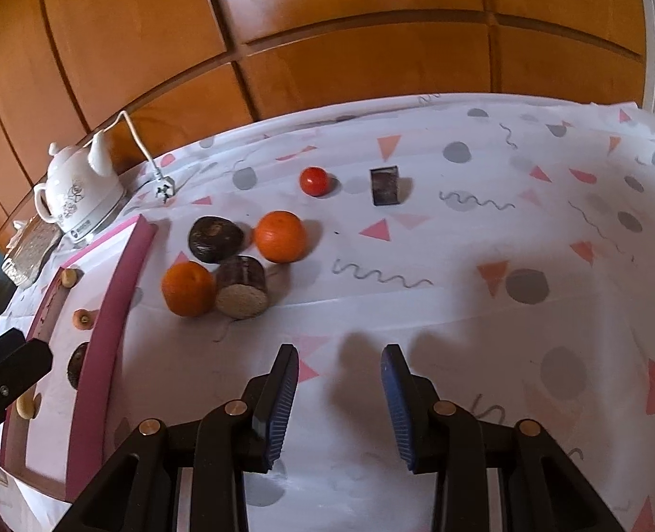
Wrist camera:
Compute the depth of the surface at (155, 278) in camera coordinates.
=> The camera is 24.1 centimetres from the surface at (155, 278).
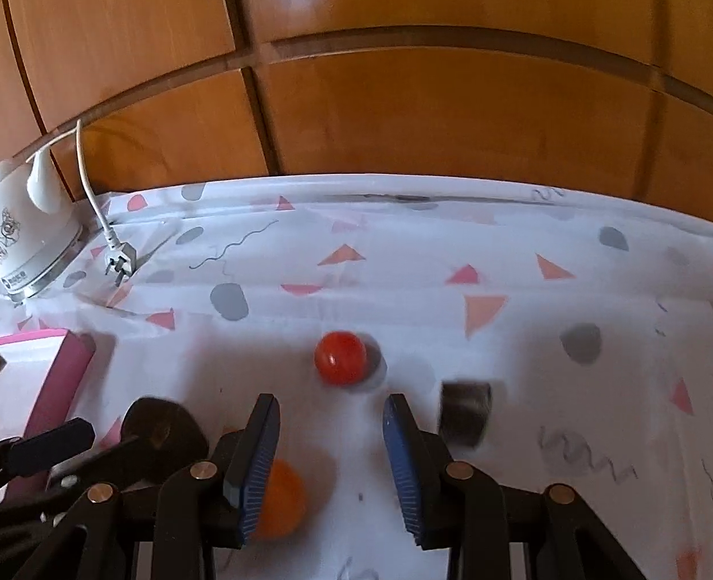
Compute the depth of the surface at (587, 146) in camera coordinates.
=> The camera is 26.1 centimetres from the surface at (587, 146).
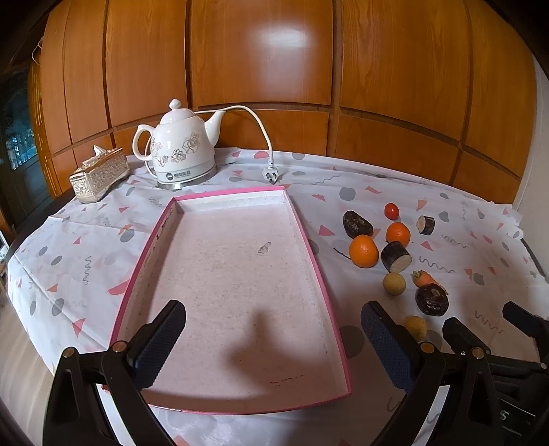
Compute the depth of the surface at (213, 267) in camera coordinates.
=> The camera is 23.6 centimetres from the surface at (213, 267).
